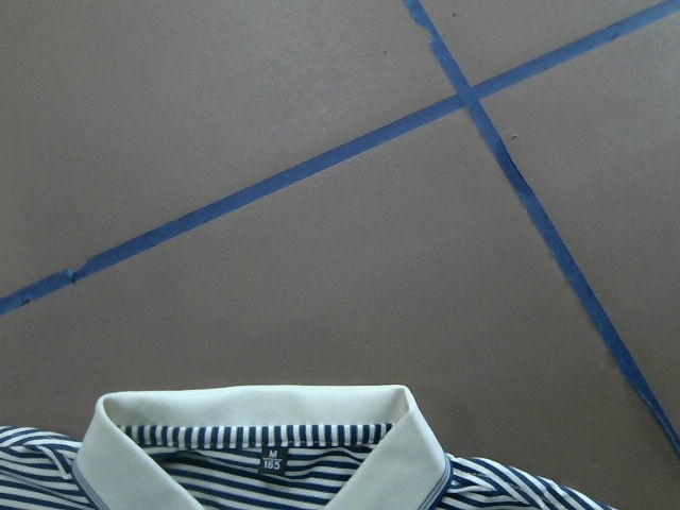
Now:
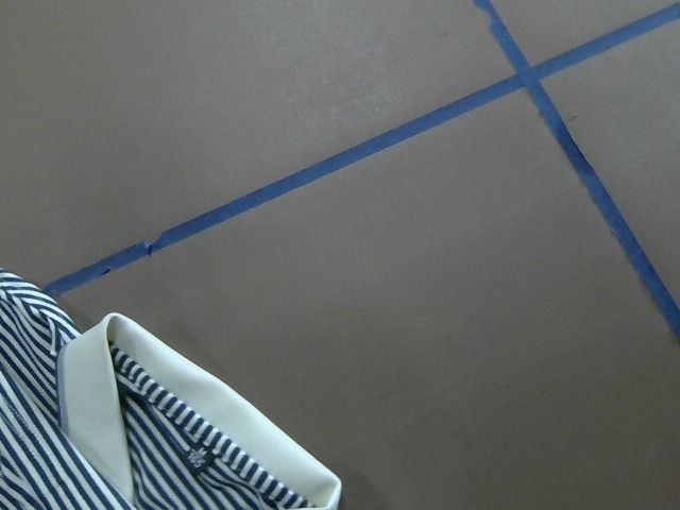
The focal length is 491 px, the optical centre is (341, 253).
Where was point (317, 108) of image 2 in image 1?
[254, 127]
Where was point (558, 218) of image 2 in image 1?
[498, 240]
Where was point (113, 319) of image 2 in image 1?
moved
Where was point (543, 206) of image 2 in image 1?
[483, 228]
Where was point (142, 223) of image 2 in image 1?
[66, 249]
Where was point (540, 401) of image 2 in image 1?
[482, 427]
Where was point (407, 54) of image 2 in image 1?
[347, 72]
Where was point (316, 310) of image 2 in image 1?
[253, 340]
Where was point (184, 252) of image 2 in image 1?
[111, 280]
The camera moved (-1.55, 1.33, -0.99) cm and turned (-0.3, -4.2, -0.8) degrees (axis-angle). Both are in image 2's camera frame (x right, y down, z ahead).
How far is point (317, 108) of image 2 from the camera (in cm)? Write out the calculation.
In image 1: (254, 127)
Lens distortion: small
Corrected for the turn = (254, 127) rotated by (0.3, 4.2, 0.8) degrees = (292, 125)
Shift in x = 292 − 317 = -25 px
Pixels from centre = 292 − 341 = -49 px
Depth = (focal length × move right − pixels from centre × move ahead) / shift = (491 × (-1.55) − (-49) × (-0.99)) / (-25) = (-761.05 − 48.51) / (-25) = -809.56 / (-25) = 32.4 cm
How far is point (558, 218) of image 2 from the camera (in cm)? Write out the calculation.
In image 1: (498, 240)
Lens distortion: small
Corrected for the turn = (498, 240) rotated by (0.3, 4.2, 0.8) degrees = (539, 240)
Shift in y = 240 − 218 = 22 px
Pixels from centre = 240 − 253 = -13 px
Depth = (focal length × move down − pixels from centre × move ahead) / shift = (491 × 1.33 − (-13) × (-0.99)) / 22 = (653.03 − 12.87) / 22 = 640.16 / 22 = 29.1 cm
